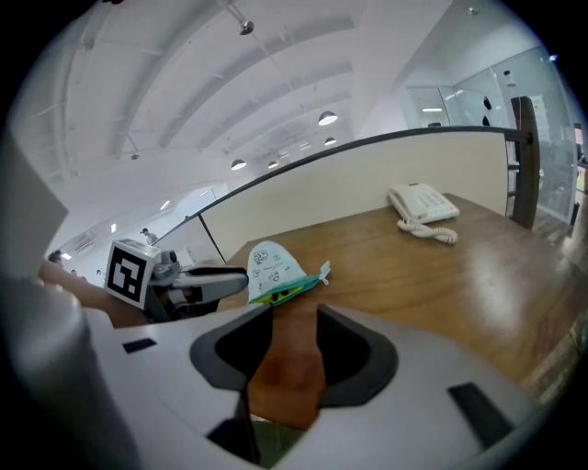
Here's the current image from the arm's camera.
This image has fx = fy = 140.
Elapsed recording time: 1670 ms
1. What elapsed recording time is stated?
The stated elapsed recording time is 1670 ms.
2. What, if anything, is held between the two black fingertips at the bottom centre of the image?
Nothing appears to be held between the two black fingertips.
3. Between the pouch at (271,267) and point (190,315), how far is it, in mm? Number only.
196
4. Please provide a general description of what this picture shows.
The picture shows a wide-angle view from a gripper over a brown desk in a bright office, with a white corded telephone, a small patterned bag and another gripper bearing a square marker.
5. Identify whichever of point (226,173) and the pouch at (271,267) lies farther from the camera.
point (226,173)
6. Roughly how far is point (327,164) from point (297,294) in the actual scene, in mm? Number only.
474
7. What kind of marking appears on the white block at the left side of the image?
It bears a black-and-white square marker resembling a fiducial tag.
